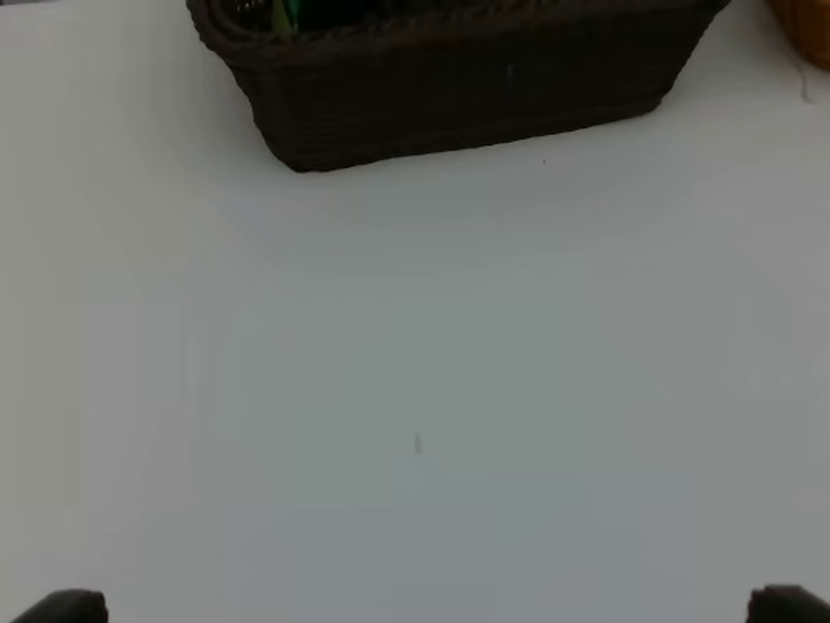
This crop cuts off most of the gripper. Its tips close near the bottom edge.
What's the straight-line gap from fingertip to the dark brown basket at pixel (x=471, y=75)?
~43.5 centimetres
